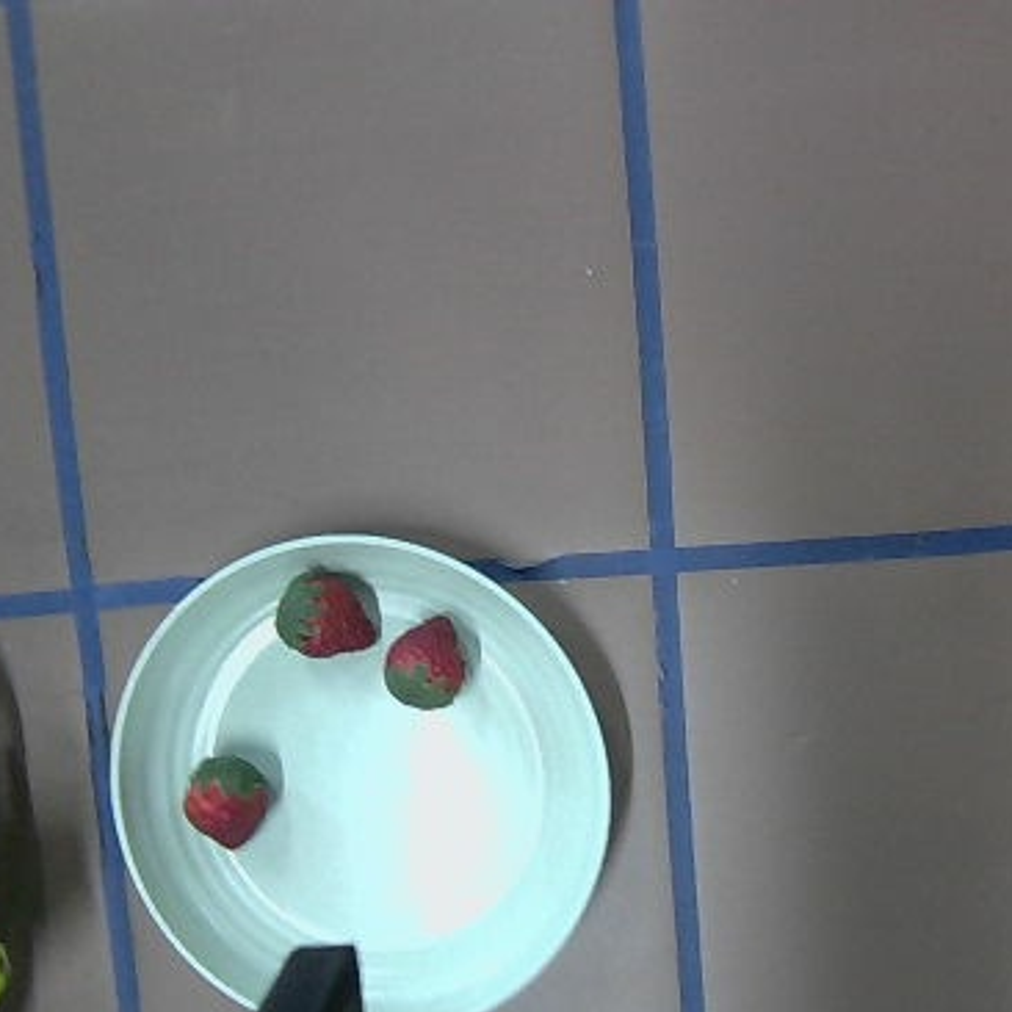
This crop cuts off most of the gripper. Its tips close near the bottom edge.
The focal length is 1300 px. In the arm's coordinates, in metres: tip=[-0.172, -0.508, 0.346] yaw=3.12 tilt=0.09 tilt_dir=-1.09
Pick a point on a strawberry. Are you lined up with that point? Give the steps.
Strawberry: at (424, 662)
Spot straight below the gripper: (743, 645)
Gap right in the picture ~ -0.121 m
Gap up in the picture ~ -0.003 m
Picture right, in the arm's axes = (cos(yaw), sin(yaw)) = (cos(3.12), sin(3.12)) = (-1.000, 0.022)
Picture up, in the arm's axes = (-sin(yaw), cos(yaw)) = (-0.022, -1.000)
Move = gap right * picture right + gap up * picture up = -0.121 * (-1.000, 0.022) + (-0.003) * (-0.022, -1.000) = (0.121, 0.000) m
New position = tip + move = (-0.172, -0.508) + (0.121, 0.000) = (-0.051, -0.508) m
Distance to move = sqrt(0.121**2 + 0.000**2) = 0.121 m
Lined up (within 0.02 m)? 0.121 >= 0.02, so no
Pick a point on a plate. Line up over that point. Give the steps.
Plate: at (429, 841)
Spot straight below the gripper: (743, 645)
Gap right in the picture ~ -0.127 m
Gap up in the picture ~ -0.079 m
Picture right, in the arm's axes = (cos(yaw), sin(yaw)) = (cos(3.12), sin(3.12)) = (-1.000, 0.022)
Picture up, in the arm's axes = (-sin(yaw), cos(yaw)) = (-0.022, -1.000)
Move = gap right * picture right + gap up * picture up = -0.127 * (-1.000, 0.022) + (-0.079) * (-0.022, -1.000) = (0.129, 0.076) m
New position = tip + move = (-0.172, -0.508) + (0.129, 0.076) = (-0.043, -0.432) m
Distance to move = sqrt(0.129**2 + 0.076**2) = 0.150 m
Lined up already (within 0.02 m)? 0.150 >= 0.02, so no
